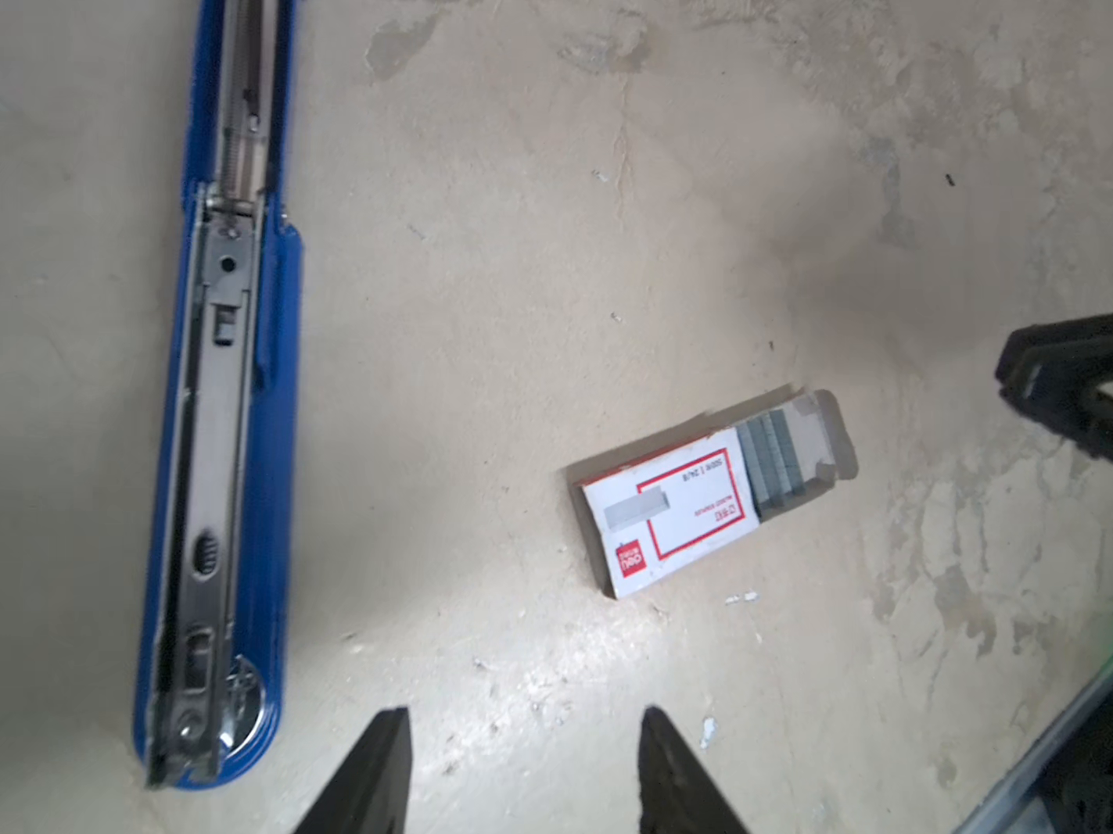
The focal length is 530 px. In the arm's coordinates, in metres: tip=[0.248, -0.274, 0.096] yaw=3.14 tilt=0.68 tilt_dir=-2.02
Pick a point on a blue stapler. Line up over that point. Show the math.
Blue stapler: at (217, 557)
Going straight down, the gripper lands at: (430, 641)
Error right in the image: about -0.058 m
Error up in the image: about 0.029 m
Image right, in the arm's axes = (cos(yaw), sin(yaw)) = (cos(3.14), sin(3.14)) = (-1.000, 0.002)
Image up, in the arm's axes = (-sin(yaw), cos(yaw)) = (-0.002, -1.000)
Move = error right * image right + error up * image up = -0.058 * (-1.000, 0.002) + 0.029 * (-0.002, -1.000) = (0.058, -0.029) m
Target = tip + move = (0.248, -0.274) + (0.058, -0.029) = (0.306, -0.303) m
Length of the move = sqrt(0.058^2 + (-0.029)^2) = 0.065 m
Lined up already (within 0.02 m)? 0.065 >= 0.02, so no
